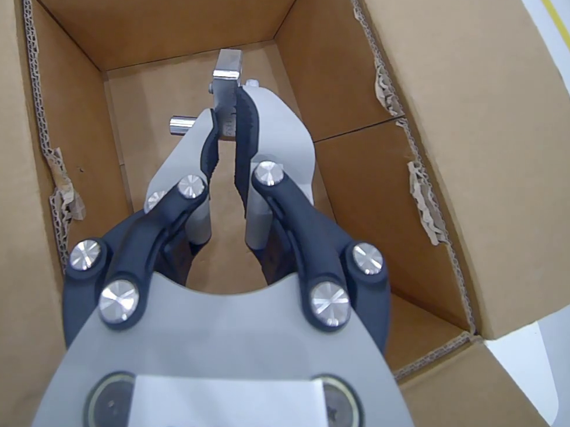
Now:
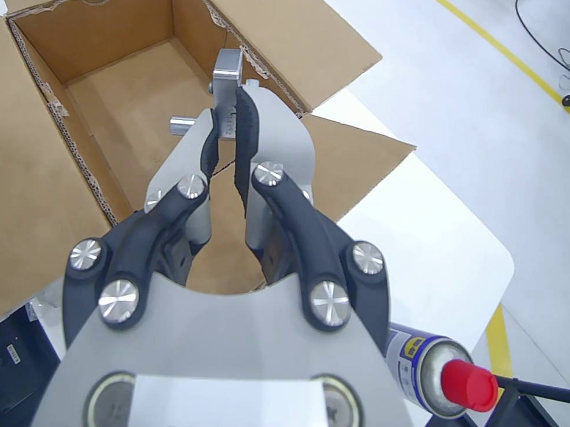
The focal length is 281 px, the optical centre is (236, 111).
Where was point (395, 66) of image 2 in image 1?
hidden
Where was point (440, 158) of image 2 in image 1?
hidden
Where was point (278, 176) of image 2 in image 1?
moved
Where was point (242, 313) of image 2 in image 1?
on the gripper
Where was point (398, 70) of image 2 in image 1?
hidden
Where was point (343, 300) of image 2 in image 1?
on the gripper
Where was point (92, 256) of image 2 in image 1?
on the gripper
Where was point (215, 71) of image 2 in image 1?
moved
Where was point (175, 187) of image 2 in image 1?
on the gripper
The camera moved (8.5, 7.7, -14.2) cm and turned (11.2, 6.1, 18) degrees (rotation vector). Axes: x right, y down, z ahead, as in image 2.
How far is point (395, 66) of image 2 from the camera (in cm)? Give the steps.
In image 1: hidden, so can't triangulate
Depth by eye: about 148.5 cm
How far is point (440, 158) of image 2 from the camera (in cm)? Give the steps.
In image 1: hidden, so can't triangulate
Depth by eye: about 124.3 cm
